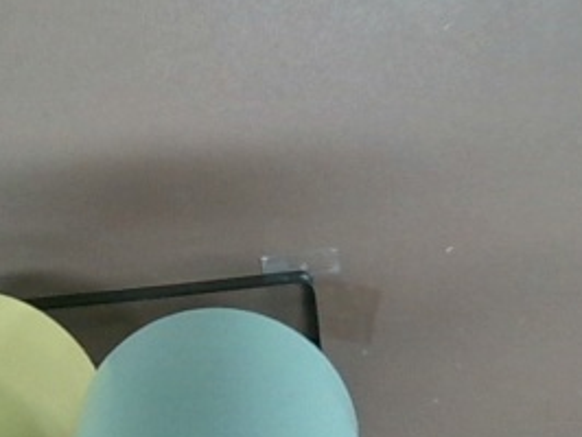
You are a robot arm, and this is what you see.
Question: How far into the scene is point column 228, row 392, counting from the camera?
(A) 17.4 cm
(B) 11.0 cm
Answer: (A)

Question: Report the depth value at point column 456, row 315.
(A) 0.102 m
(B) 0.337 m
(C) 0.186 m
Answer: (B)

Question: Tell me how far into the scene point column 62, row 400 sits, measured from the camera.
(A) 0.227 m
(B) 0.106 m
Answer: (A)

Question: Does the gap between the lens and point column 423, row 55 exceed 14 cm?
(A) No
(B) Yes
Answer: (B)

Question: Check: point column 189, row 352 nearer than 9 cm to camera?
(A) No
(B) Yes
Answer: (A)

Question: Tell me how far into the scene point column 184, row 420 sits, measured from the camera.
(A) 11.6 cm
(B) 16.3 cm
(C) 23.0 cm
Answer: (B)

